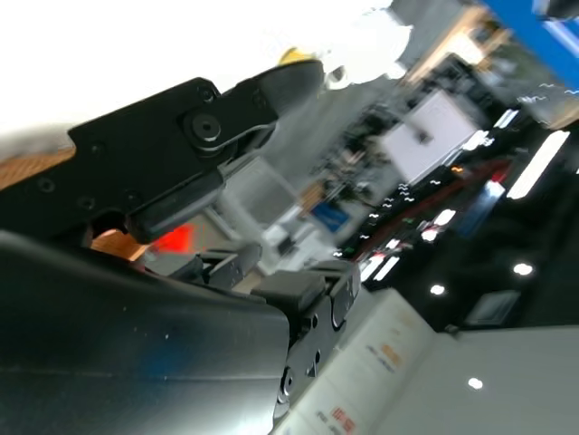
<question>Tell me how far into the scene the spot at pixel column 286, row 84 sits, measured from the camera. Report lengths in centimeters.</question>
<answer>About 9.5 cm.</answer>
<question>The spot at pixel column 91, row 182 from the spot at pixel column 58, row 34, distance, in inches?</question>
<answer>approx 9.1 in</answer>
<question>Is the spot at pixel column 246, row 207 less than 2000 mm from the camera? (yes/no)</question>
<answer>No.</answer>
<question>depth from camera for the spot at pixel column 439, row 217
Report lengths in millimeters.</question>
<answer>The camera is 4496 mm from the spot at pixel column 439, row 217.</answer>
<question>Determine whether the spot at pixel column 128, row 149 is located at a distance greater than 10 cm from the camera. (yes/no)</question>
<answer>No.</answer>
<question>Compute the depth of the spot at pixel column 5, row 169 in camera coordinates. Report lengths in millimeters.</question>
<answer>Approximately 287 mm.</answer>
